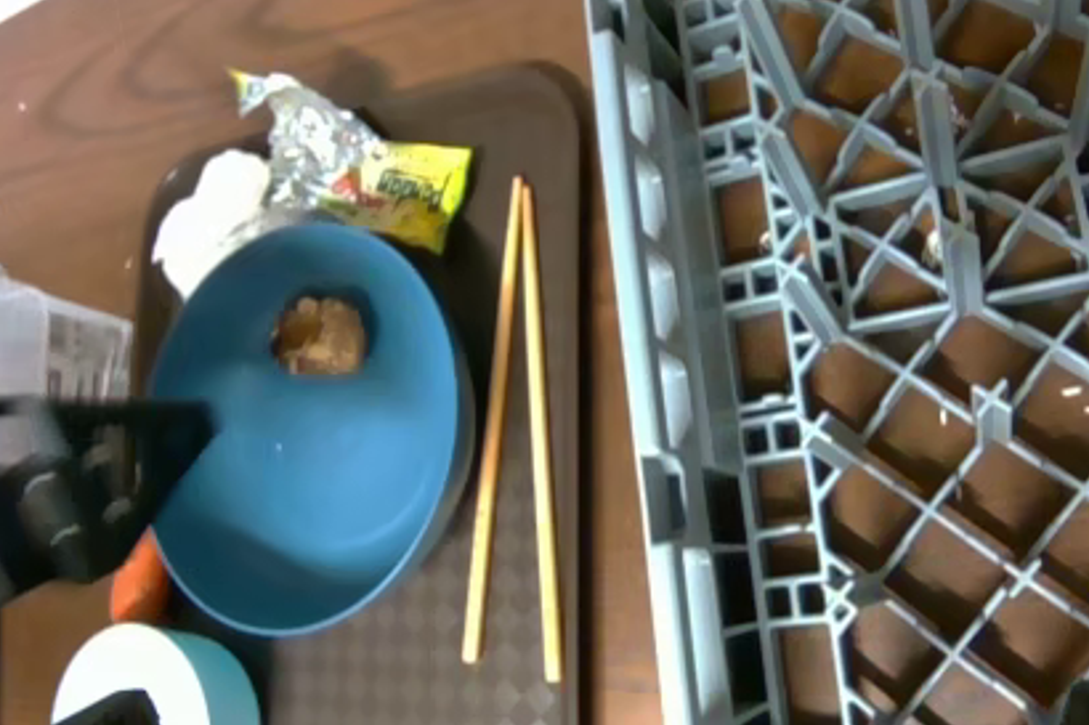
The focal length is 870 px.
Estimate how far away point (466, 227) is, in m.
0.44
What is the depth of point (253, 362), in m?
0.47
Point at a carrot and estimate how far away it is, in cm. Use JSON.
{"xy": [142, 604], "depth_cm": 47.6}
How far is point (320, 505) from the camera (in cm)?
46.0
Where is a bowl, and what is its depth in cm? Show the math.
Pixel: (309, 511)
Endpoints: (305, 224), (319, 625)
Apparent span = sqrt((319 - 305)**2 + (625 - 224)**2) = 401 px
Real span ~ 19.8 cm
Depth = focal length * real span / apparent span = 870 * 19.8 / 401 = 43.0 cm
